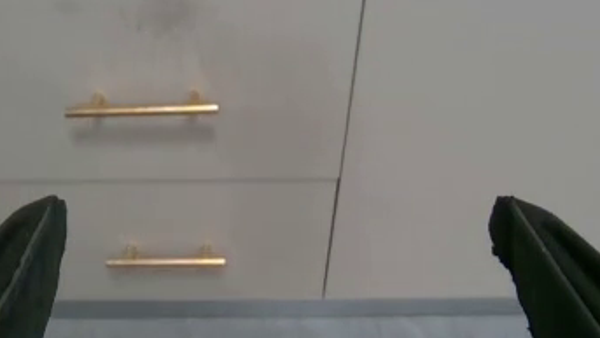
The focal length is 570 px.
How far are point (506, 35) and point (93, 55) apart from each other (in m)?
0.408

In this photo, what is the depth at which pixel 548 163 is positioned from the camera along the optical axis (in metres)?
0.728

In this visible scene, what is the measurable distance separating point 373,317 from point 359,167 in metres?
0.293

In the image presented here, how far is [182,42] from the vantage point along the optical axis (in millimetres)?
556

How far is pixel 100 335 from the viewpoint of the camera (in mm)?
811

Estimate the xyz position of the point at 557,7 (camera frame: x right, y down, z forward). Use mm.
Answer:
(244, -152, 589)

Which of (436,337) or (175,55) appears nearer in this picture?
(175,55)

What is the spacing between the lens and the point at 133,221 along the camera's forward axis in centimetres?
70.6

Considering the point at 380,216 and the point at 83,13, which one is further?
the point at 380,216

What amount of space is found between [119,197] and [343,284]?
0.356m

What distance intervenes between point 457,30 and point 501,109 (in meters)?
0.122

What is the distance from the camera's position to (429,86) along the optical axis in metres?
0.630

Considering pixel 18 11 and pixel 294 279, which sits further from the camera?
pixel 294 279

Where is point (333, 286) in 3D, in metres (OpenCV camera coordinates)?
(0.048, 0.173, 0.842)

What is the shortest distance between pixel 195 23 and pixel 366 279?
1.505 feet

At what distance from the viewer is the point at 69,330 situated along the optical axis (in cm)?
81.6

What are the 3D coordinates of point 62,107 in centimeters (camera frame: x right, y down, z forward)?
(-25.1, -6.5, 58.7)

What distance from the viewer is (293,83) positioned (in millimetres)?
602

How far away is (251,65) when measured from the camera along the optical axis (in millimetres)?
582

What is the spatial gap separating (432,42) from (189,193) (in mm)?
318

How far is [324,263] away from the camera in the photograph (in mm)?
802
